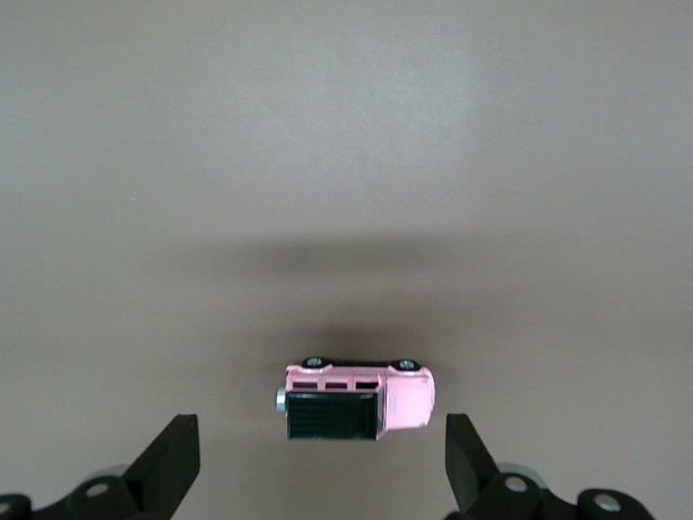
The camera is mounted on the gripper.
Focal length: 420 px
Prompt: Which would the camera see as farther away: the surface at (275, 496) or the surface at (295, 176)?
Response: surface at (275, 496)

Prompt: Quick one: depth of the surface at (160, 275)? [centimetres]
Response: 35.3

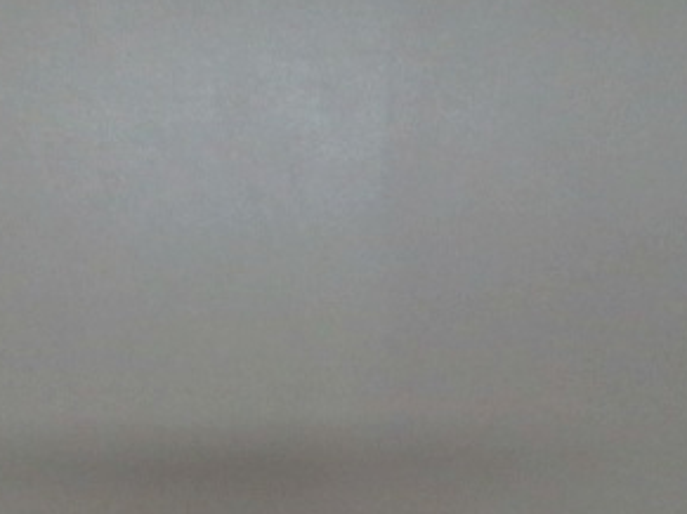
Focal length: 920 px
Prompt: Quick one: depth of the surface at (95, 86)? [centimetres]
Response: 57.6

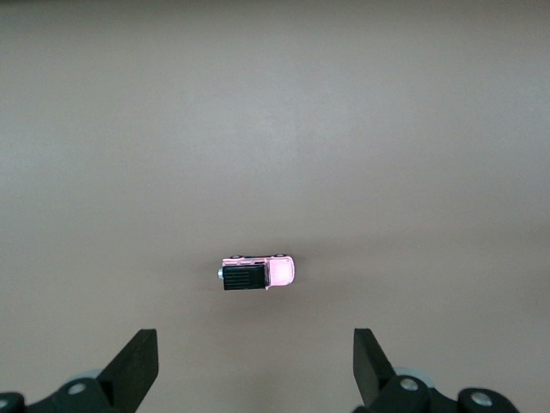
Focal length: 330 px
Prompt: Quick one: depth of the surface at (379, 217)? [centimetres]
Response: 59.8

